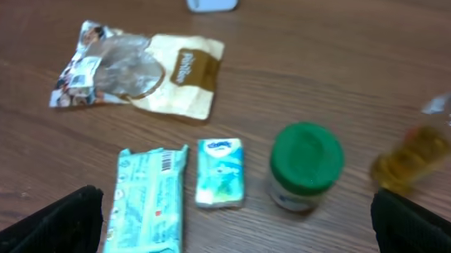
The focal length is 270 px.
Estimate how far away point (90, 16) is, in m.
0.505
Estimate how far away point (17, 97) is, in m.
0.392
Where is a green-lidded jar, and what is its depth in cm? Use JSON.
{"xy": [307, 161], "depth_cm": 24.1}
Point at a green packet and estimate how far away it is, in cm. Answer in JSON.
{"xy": [145, 222], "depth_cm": 26.7}
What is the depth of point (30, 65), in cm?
43.0
